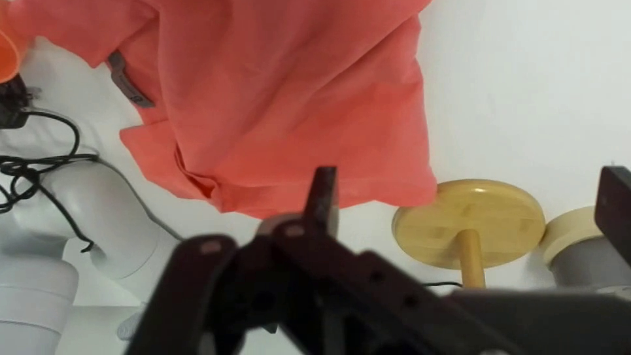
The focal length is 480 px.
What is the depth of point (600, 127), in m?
0.415
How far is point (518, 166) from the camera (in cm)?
45.6
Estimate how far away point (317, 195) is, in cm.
13.4
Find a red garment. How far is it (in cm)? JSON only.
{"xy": [261, 76], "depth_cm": 35.3}
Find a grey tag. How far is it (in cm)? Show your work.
Position in the image: (116, 59)
Edges: (109, 56), (143, 107)
Apparent size = √((143 − 109)² + (107 − 56)²) = 61 px
Actual size ≈ 4.8 cm
Distance from the camera = focal length × actual size ÷ apparent size = 480 × 4.8 ÷ 61 = 37.8 cm
